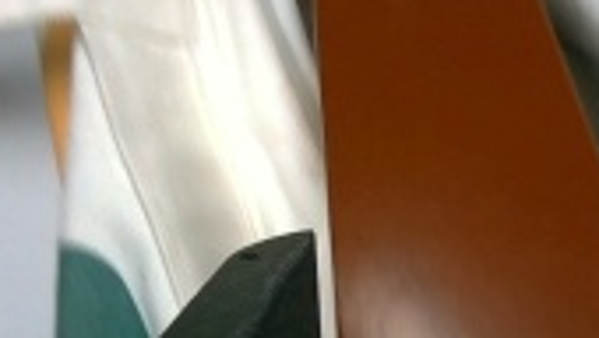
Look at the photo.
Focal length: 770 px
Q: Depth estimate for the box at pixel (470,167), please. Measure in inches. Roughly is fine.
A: 6 in
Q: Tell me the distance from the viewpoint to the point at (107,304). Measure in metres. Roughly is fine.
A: 0.16 m
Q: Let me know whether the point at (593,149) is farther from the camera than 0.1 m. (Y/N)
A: Y
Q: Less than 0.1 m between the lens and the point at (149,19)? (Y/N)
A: N
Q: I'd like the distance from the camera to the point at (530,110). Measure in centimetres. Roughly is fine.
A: 15 cm
